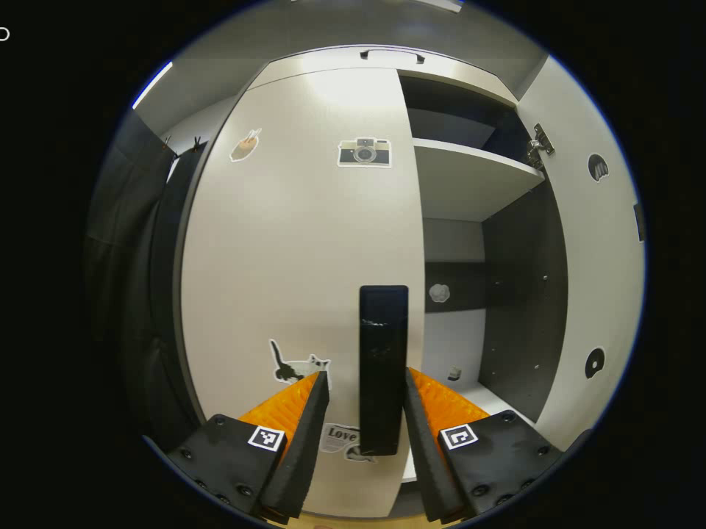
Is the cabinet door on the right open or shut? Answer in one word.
Open
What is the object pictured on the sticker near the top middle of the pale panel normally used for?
It is normally used for taking photos.
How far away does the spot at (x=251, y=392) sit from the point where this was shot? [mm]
160 millimeters
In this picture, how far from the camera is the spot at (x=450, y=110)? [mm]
295 millimeters
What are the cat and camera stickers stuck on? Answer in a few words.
A pale cabinet door
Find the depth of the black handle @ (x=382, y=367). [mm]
126 millimeters
